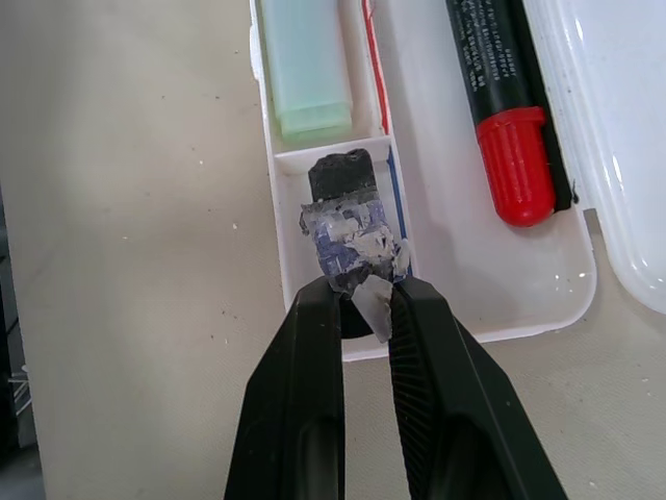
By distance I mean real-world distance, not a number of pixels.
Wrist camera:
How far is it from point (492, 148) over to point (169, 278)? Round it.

0.12 m

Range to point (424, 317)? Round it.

0.07 m

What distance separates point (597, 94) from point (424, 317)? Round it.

0.09 m

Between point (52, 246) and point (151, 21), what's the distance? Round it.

0.10 m

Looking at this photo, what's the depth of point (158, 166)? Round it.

0.15 m

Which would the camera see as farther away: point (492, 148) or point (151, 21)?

point (151, 21)

